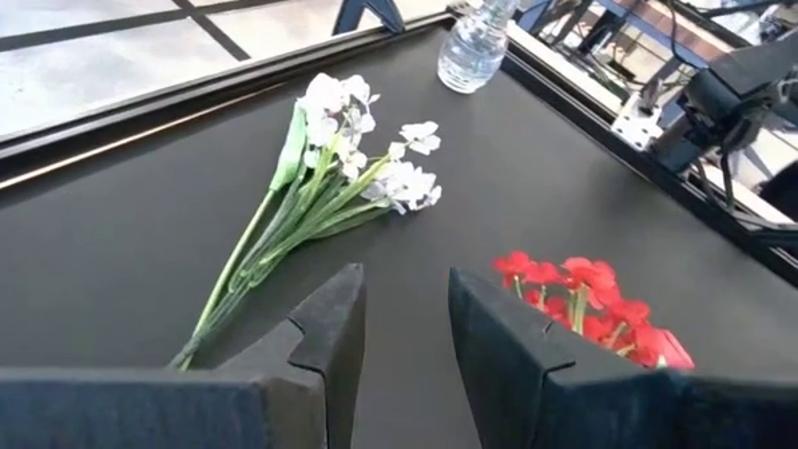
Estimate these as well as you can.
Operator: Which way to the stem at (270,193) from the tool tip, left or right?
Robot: Easy: left.
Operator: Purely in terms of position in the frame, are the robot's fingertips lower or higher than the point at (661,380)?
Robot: The robot's fingertips are higher in the frame.
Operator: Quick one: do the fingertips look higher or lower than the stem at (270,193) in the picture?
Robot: The fingertips are lower in the picture.
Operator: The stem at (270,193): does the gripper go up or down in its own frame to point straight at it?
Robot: It's down.
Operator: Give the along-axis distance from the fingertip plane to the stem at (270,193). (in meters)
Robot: 0.220 meters more.
